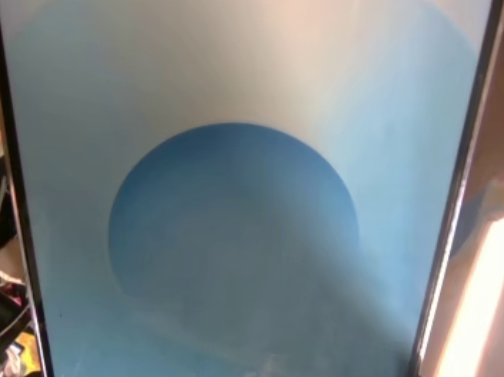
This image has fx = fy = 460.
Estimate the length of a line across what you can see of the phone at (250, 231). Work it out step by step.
Physical size ≈ 7.0 cm
Edge pixels: (20, 231), (451, 231)
Size in pixels = 451 - 20 = 431 px
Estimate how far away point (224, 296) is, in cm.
7.9
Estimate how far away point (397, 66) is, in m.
0.065
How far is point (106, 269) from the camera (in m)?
0.078
